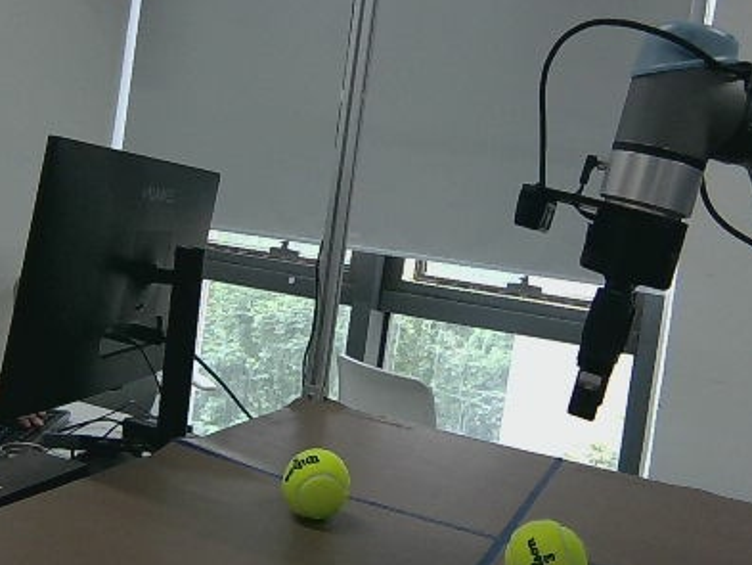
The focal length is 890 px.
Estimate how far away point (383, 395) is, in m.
2.12
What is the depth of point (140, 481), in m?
0.92
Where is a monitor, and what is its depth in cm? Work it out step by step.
Location: (98, 276)
Endpoints: (93, 395), (127, 153)
Apparent size = √((127 − 93)² + (395 − 153)²) = 244 px
Physical size ≈ 31.3 cm
Depth = focal length × physical size / apparent size = 890 × 31.3 / 244 = 114.2 cm
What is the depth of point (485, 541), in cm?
88.3
